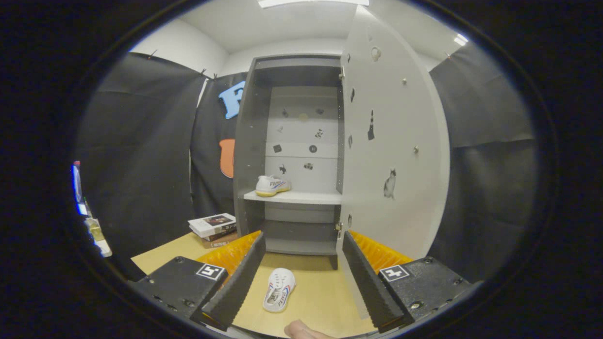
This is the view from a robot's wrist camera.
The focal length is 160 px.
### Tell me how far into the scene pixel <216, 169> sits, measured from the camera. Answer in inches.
Roughly 37.5 in.

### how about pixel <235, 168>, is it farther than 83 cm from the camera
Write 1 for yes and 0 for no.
0

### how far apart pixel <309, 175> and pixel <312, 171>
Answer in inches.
It comes to 1.0 in.

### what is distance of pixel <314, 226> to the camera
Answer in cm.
66.8 cm.

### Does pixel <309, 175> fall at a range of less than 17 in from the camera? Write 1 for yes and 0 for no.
0

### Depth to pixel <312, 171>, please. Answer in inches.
Pixel <312, 171> sits about 28.6 in away.

